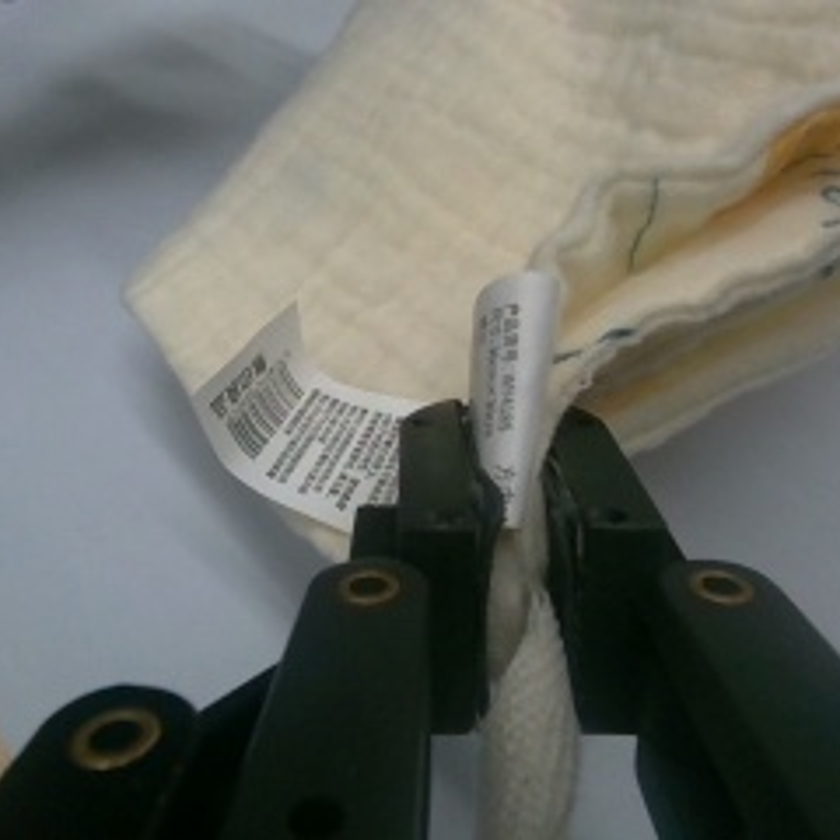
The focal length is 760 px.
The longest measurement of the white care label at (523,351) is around 3.0 centimeters.
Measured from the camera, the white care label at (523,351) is 9.4 centimeters away.
